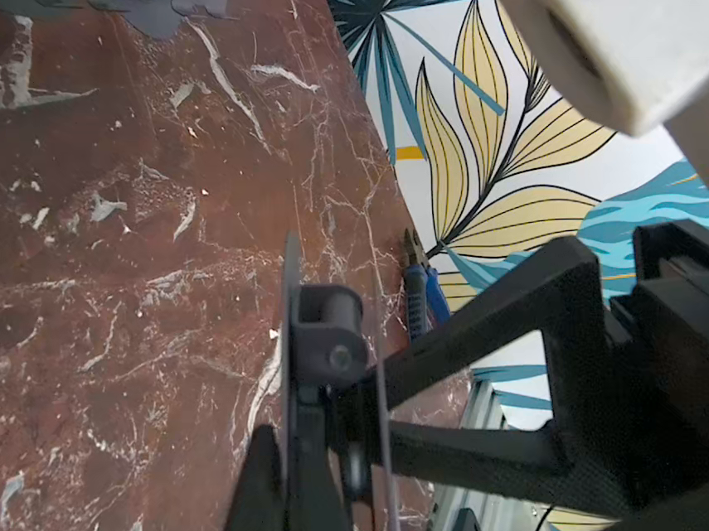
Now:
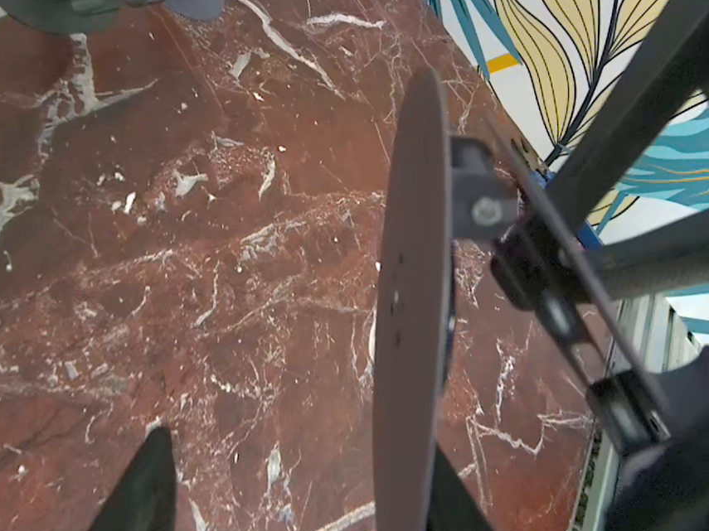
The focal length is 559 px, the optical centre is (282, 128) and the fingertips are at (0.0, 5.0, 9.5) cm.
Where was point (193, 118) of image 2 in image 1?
[124, 140]
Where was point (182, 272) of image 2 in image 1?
[80, 306]
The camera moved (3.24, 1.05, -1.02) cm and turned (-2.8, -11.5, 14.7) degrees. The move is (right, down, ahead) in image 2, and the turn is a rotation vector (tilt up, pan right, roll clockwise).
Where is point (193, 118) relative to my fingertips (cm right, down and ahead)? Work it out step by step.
Match in image 1: (124, 140)
Lens distortion: small
With the camera's turn undone = (124, 140) rotated by (2.8, 11.5, -14.7) degrees = (244, 137)
Parallax in x = 244 - 193 = 51 px
Pixels from centre = 244 - 282 = -38 px
Depth = (focal length · move right - pixels from centre · move ahead) / parallax = (559 · 3.24 - (-38) · (-1.02)) / 51 = (1811.16 - 38.76) / 51 = 1772.4 / 51 = 34.8 cm
Right of the camera = (x - centre x) · depth / focal length = (193 - 282) · 34.8 / 559 = -5.5 cm
Down from the camera = (y - centre y) · depth / focal length = (118 - 128) · 34.8 / 559 = -0.6 cm
From the fingertips = (right, down, depth) - fingertips = (-5.5, -0.6, 34.8) - (0.0, 5.0, 9.5) = (-5.5, -5.6, 25.3) cm
Between the fingers? no
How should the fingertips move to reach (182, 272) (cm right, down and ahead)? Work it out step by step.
Match in image 1: (80, 306)
Lens distortion: small
With the camera's turn undone = (80, 306) rotated by (2.8, 11.5, -14.7) degrees = (245, 299)
Parallax in x = 245 - 182 = 63 px
Pixels from centre = 245 - 282 = -37 px
Depth = (focal length · move right - pixels from centre · move ahead) / parallax = (559 · 3.24 - (-37) · (-1.02)) / 63 = (1811.16 - 37.74) / 63 = 1773.42 / 63 = 28.1 cm
Right of the camera ≈ -5.0 cm
Down from the camera ≈ 6.7 cm
From the fingertips = (right, down, depth) - fingertips = (-5.0, 6.7, 28.1) - (0.0, 5.0, 9.5) = (-5.0, 1.7, 18.6) cm
Between the fingers? no
